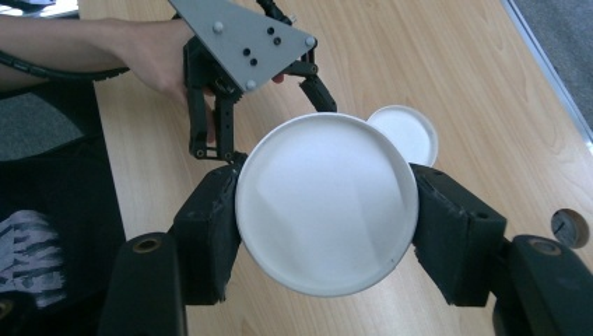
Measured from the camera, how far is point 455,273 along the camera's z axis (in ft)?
0.24

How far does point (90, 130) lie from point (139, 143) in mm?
269

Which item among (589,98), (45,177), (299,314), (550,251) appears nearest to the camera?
(550,251)

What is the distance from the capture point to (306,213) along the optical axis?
89 mm

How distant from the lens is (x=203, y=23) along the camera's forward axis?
0.16m

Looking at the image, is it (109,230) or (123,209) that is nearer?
(123,209)

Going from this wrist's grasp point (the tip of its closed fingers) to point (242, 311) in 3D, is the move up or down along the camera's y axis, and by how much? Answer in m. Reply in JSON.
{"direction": "down", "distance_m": 0.151}

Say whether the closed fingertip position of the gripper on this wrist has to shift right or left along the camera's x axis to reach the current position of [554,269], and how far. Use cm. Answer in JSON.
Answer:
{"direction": "right", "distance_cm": 3.9}

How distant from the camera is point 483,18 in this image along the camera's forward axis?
450mm

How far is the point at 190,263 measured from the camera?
0.07 metres

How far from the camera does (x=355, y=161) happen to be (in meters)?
0.09

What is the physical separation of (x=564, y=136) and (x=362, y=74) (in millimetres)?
284

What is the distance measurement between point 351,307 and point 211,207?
0.31m

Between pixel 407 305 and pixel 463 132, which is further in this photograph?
pixel 463 132

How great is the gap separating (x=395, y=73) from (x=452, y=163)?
143 mm

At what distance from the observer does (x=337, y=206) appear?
8.9cm

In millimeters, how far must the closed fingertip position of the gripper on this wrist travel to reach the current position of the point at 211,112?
169

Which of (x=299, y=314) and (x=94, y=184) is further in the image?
(x=94, y=184)

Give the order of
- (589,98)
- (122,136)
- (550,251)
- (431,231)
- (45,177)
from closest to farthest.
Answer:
(550,251) < (431,231) < (122,136) < (45,177) < (589,98)

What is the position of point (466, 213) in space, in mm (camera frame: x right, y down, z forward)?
(39, 11, 70)

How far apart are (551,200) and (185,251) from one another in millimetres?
471

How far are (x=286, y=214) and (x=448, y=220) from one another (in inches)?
1.69

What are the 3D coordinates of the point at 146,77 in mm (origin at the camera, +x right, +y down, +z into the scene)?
(-125, -75, 254)

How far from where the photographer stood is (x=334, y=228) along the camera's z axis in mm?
88

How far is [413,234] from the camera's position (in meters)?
0.09

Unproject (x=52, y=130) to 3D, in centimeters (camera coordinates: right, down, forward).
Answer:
(-83.9, -12.6, 104.0)

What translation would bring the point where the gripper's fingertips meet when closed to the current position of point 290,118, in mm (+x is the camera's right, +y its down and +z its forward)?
(-16, -70, 281)
